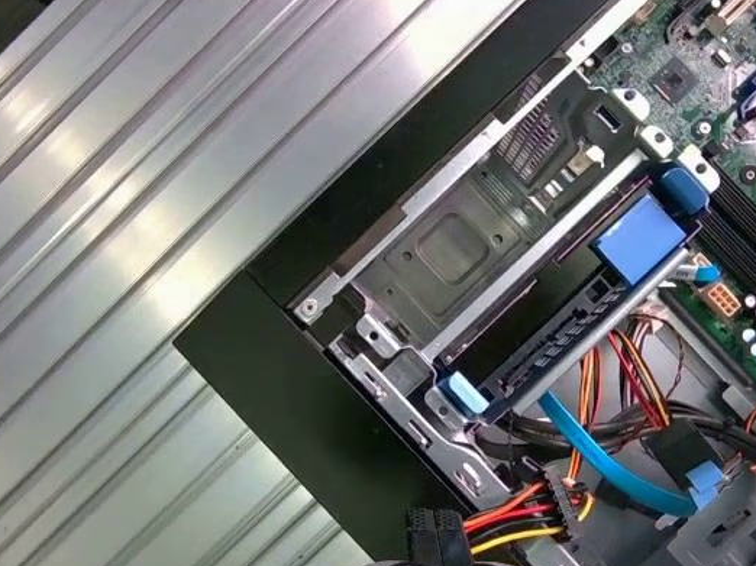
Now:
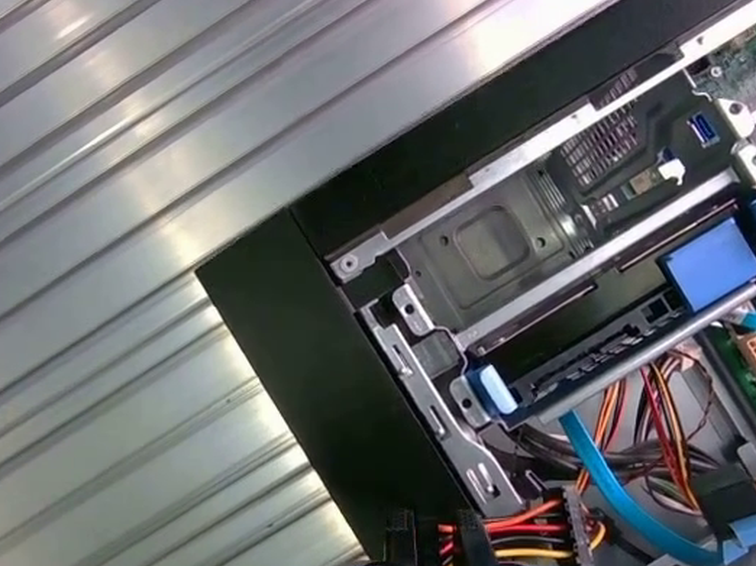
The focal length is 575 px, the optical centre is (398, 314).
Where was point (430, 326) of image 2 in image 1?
[396, 347]
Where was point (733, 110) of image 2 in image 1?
[628, 97]
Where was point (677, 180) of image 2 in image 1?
[599, 163]
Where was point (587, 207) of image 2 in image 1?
[533, 198]
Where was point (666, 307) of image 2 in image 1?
[607, 286]
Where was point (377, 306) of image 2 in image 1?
[343, 339]
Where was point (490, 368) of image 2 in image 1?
[457, 375]
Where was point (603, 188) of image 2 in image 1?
[543, 178]
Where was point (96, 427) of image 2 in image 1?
[117, 498]
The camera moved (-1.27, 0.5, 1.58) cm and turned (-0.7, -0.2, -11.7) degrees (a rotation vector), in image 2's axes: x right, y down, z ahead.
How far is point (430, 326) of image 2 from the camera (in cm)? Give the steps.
Same point in image 1: (396, 347)
Lens distortion: small
Corrected for the turn = (396, 347) rotated by (0.7, 0.2, 11.7) degrees = (392, 339)
Shift in x = 392 − 430 = -38 px
Pixels from centre = 392 − 398 = -6 px
Depth = (focal length × move right − pixels from centre × move ahead) / shift = (575 × (-1.27) − (-6) × 1.58) / (-38) = (-730.25 − (-9.48)) / (-38) = -720.77 / (-38) = 19.0 cm
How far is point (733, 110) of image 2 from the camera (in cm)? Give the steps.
Same point in image 1: (628, 97)
Lens distortion: small
Corrected for the turn = (628, 97) rotated by (0.7, 0.2, 11.7) degrees = (671, 140)
Shift in x = 671 − 733 = -62 px
Pixels from centre = 671 − 398 = 273 px
Depth = (focal length × move right − pixels from centre × move ahead) / shift = (575 × (-1.27) − 273 × 1.58) / (-62) = (-730.25 − 431.34) / (-62) = -1161.59 / (-62) = 18.7 cm
